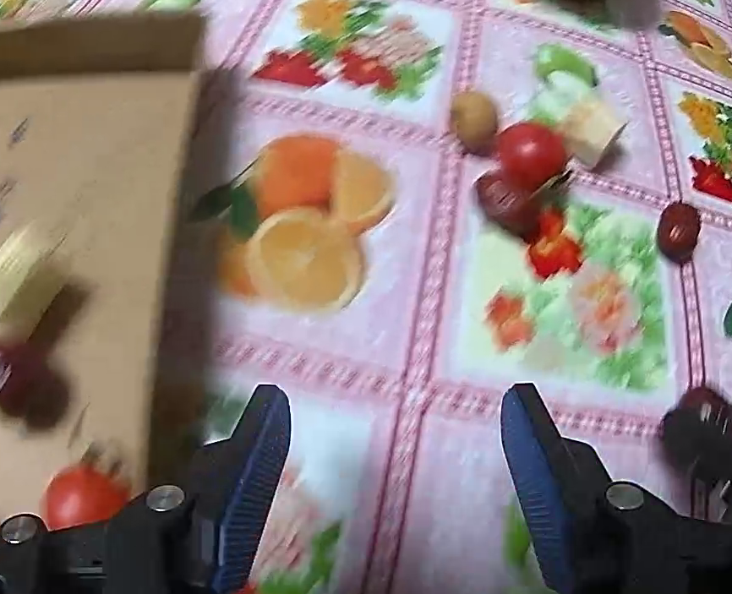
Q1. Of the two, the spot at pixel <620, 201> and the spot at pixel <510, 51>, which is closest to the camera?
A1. Checking the spot at pixel <620, 201> against the spot at pixel <510, 51>, the one with less depth is the spot at pixel <620, 201>.

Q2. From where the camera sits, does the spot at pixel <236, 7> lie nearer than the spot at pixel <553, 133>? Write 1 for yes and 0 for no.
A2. 0

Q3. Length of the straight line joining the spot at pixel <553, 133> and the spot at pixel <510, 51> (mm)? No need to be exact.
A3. The segment joining the spot at pixel <553, 133> and the spot at pixel <510, 51> has a length of 95mm.

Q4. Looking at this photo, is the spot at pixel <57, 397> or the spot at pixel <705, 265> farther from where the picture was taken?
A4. When the spot at pixel <57, 397> and the spot at pixel <705, 265> are compared by camera distance, the farther is the spot at pixel <705, 265>.

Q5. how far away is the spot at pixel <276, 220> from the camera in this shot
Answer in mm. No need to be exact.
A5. The spot at pixel <276, 220> lies at roughly 210mm from the camera.

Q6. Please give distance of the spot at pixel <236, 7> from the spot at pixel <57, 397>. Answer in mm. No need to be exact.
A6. The actual distance between the spot at pixel <236, 7> and the spot at pixel <57, 397> is close to 239mm.

